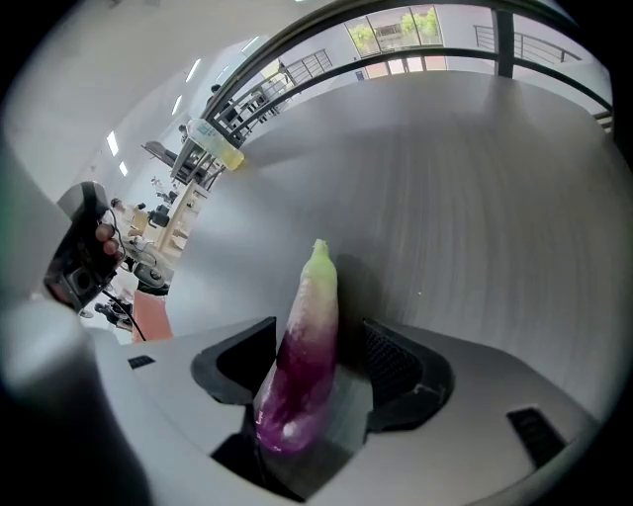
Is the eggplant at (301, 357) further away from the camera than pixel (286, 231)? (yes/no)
no
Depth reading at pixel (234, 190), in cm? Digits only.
31.5
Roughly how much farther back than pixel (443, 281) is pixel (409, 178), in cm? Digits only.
4.0
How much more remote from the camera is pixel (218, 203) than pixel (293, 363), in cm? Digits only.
27.3
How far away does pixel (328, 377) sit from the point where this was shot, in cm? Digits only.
7.1
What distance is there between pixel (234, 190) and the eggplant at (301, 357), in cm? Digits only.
36.4
